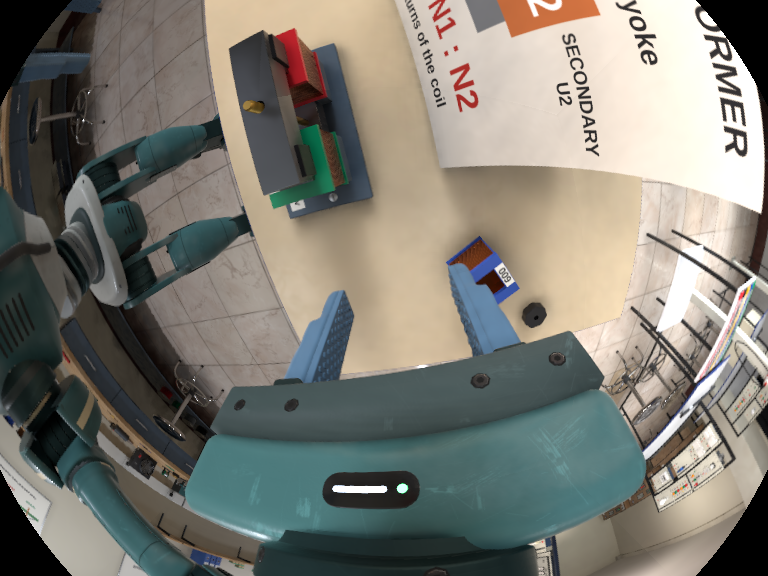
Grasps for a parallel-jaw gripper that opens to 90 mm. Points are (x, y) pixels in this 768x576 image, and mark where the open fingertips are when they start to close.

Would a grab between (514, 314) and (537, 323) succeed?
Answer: Yes

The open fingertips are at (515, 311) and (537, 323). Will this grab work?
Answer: Yes

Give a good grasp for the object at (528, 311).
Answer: [[516, 323], [545, 299]]

